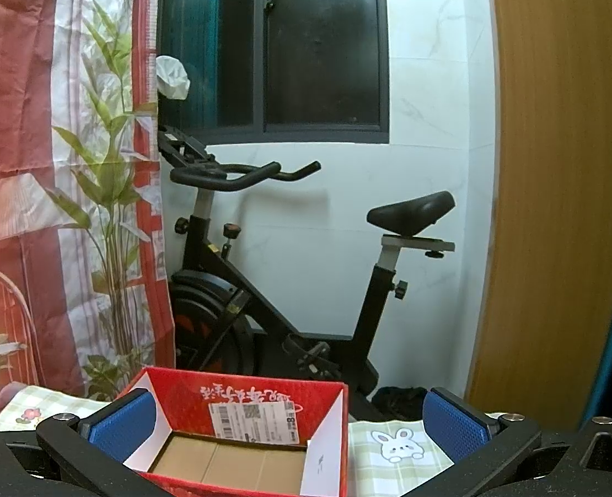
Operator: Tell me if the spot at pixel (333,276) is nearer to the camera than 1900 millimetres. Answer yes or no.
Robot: Yes.
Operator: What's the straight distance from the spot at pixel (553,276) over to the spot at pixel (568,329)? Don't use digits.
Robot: One hundred nineteen millimetres.
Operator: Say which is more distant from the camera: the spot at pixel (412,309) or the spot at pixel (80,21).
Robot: The spot at pixel (412,309).
